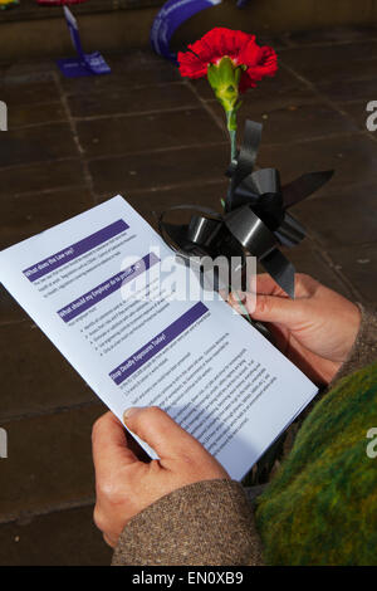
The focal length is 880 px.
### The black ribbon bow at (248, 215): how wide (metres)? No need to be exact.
roughly 0.15 m

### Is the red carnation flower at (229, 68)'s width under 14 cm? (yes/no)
yes

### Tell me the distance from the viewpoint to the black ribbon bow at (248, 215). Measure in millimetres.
The camera is 761 mm from the black ribbon bow at (248, 215).

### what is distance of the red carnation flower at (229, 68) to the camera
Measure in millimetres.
The red carnation flower at (229, 68) sits about 751 mm away.

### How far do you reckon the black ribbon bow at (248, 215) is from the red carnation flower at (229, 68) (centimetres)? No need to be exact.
My estimate is 13 cm.

